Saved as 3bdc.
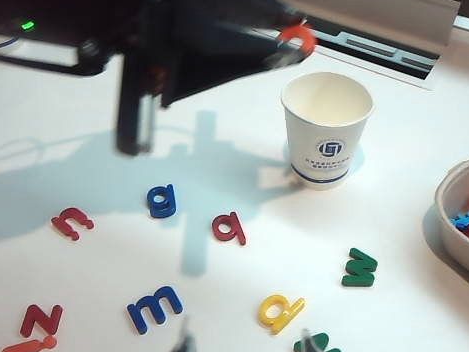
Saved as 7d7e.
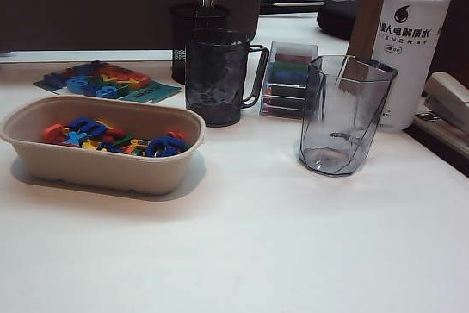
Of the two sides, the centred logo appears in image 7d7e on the right.
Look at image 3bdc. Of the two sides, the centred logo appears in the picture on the right.
